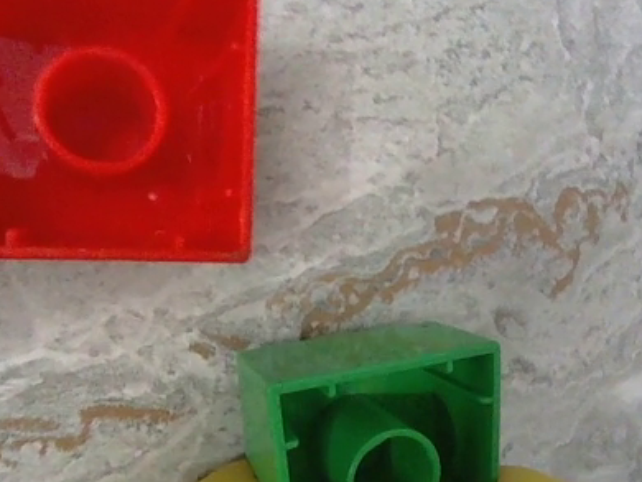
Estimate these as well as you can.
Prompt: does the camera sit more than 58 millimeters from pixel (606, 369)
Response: Yes.

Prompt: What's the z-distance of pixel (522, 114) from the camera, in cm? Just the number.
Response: 11.3

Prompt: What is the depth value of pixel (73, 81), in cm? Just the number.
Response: 7.8

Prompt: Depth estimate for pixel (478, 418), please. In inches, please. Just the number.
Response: 3.3

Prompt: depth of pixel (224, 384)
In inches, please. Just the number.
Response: 3.8

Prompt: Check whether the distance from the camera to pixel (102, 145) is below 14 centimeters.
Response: Yes.

